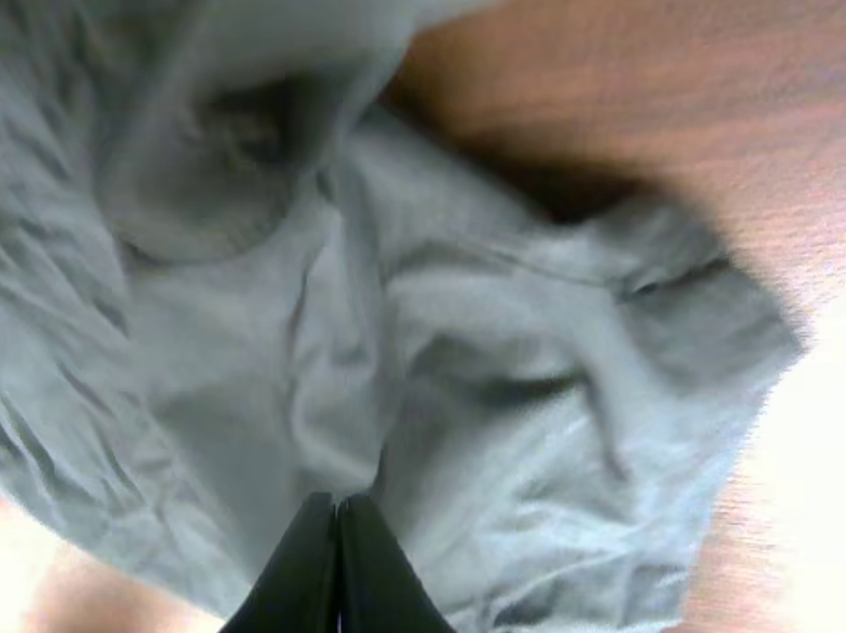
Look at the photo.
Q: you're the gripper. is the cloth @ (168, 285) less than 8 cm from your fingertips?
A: No
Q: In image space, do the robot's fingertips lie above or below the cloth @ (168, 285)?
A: Below
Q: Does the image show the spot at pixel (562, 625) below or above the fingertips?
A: Below
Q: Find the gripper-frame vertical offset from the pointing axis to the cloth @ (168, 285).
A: Down by 2.2 cm
